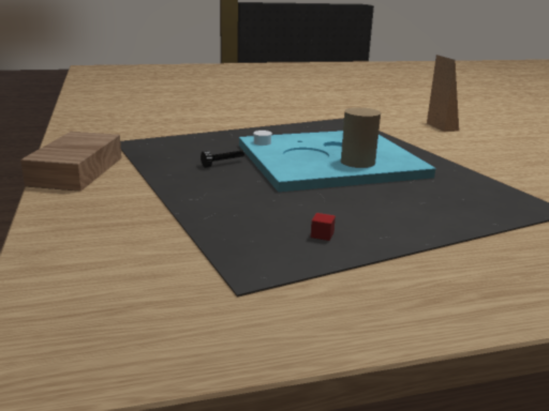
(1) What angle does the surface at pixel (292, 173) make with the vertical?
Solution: ~90°
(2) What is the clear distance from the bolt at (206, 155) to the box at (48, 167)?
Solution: ~3.9 inches
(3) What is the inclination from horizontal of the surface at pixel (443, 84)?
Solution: ~90°
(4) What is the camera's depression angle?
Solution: ~23°
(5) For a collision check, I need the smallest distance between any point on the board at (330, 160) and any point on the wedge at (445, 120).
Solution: ~5.0 inches
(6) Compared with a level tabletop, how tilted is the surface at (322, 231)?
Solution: ~90°
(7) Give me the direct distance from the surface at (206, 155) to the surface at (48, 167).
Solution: ~6.5 inches
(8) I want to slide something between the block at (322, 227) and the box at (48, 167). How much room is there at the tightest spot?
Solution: ~9.6 inches
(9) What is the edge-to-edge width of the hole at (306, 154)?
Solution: ~2.2 inches
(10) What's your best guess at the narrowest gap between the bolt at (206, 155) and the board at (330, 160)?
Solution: ~0.4 inches
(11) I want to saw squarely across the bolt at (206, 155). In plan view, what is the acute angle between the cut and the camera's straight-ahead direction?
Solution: ~32°
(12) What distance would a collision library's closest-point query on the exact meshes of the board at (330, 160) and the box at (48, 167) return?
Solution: ~5.8 inches
